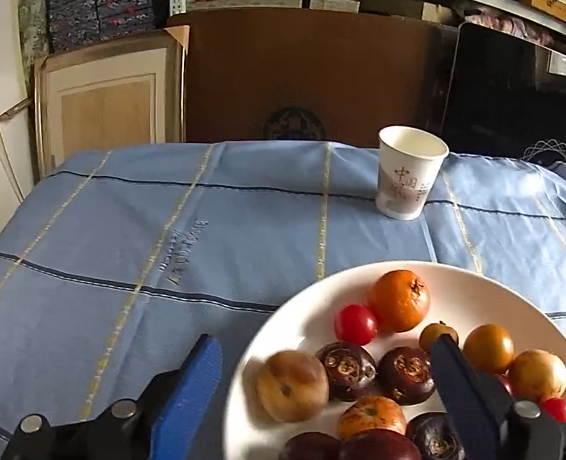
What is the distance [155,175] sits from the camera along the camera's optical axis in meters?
0.42

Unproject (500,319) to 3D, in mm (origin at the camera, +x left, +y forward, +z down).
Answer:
(-173, 231, 71)

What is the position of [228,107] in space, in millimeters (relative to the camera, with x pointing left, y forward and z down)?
(193, 1124, -416)

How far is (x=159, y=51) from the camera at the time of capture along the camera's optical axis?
3.236ft

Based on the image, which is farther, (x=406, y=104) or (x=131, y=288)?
(x=406, y=104)

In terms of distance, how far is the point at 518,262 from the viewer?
308 mm

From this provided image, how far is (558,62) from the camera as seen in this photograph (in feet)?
2.61

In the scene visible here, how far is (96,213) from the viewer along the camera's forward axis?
1.194ft

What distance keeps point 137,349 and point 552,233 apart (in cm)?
47.6

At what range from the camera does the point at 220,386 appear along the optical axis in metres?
0.22

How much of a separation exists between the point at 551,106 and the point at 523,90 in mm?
144

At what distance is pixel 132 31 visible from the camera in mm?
1056

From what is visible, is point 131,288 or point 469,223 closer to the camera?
point 131,288

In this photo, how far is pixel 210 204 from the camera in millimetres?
377

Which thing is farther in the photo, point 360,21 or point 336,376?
point 360,21

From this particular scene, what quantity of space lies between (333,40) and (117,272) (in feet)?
3.24

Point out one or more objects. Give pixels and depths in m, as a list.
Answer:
- white paper cup (409,174): 0.319 m
- white plate (507,296): 0.232 m

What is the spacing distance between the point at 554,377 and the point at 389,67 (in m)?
1.07
